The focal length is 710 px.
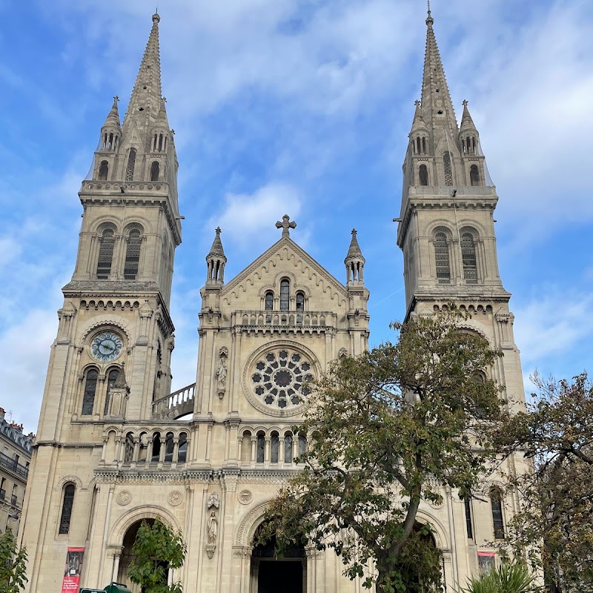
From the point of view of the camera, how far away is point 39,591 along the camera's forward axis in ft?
129

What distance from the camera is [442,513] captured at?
124 ft

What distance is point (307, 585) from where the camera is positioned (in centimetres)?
3647

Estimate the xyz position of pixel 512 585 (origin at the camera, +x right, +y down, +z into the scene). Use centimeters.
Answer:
(674, 903, 2209)

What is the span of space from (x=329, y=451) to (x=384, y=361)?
3.77 meters

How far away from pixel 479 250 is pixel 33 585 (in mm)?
34755

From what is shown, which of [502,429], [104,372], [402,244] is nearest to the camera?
[502,429]

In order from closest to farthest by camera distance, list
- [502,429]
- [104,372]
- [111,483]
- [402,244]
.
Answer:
1. [502,429]
2. [111,483]
3. [104,372]
4. [402,244]

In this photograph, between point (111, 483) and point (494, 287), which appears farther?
point (494, 287)

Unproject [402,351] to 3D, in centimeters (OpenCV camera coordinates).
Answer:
(379, 197, 2523)

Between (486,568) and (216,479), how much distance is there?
51.0ft

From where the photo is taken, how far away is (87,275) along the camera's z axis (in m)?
48.2

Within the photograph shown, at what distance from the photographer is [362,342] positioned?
42.1m

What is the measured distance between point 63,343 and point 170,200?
46.7 ft

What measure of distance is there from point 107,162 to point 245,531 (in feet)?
97.6

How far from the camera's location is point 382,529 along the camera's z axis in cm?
2430

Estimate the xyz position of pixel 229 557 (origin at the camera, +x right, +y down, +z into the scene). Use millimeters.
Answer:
(-3435, 13340, 36250)

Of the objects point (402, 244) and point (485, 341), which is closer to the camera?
point (485, 341)

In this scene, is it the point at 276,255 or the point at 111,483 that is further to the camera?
the point at 276,255

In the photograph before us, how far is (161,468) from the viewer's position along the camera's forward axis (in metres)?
38.6

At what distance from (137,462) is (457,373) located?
21.1 m

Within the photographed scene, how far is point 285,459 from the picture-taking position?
3894 cm

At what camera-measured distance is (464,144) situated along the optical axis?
177ft
